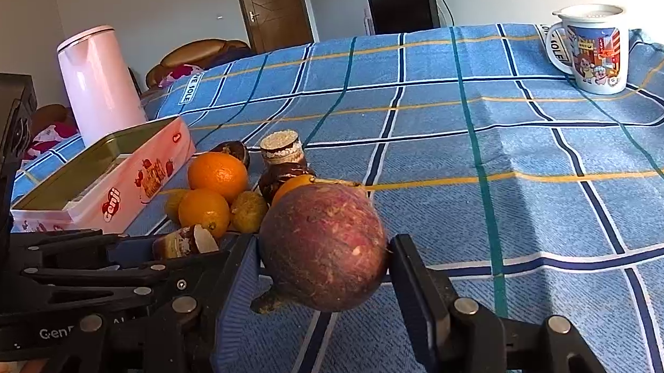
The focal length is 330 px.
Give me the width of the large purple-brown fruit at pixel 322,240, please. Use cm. Approximately 4.3 centimeters.
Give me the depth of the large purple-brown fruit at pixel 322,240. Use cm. Approximately 10.2 centimeters.
